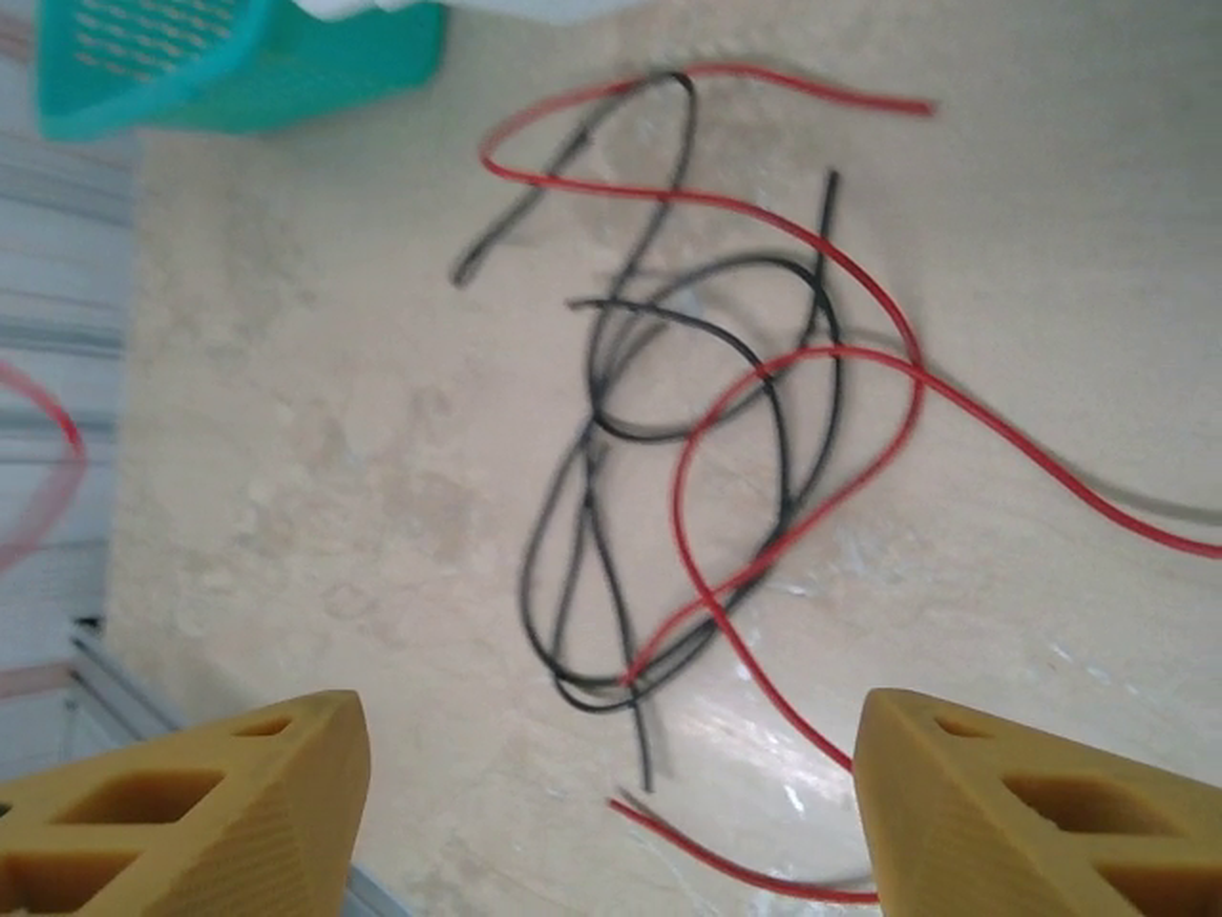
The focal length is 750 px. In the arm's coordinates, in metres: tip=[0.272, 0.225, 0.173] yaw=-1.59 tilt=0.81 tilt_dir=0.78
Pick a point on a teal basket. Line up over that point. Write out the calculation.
Teal basket: pixel (239, 62)
Where the gripper would land: (945, 596)
Offset right in the picture ≈ -0.216 m
Offset up in the picture ≈ 0.192 m
Picture right, in the arm's axes = (cos(yaw), sin(yaw)) = (cos(-1.59), sin(-1.59)) = (-0.019, -1.000)
Picture up, in the arm's axes = (-sin(yaw), cos(yaw)) = (1.000, -0.019)
Move = offset right × picture right + offset up × picture up = -0.216 × (-0.019, -1.000) + 0.192 × (1.000, -0.019) = (0.196, 0.212) m
Goal = tip + move = (0.272, 0.225) + (0.196, 0.212) = (0.468, 0.437) m
Distance to move = √(0.196² + 0.212²) = 0.289 m
Lined up already (within 0.02 m)? 0.289 ≥ 0.02, so no
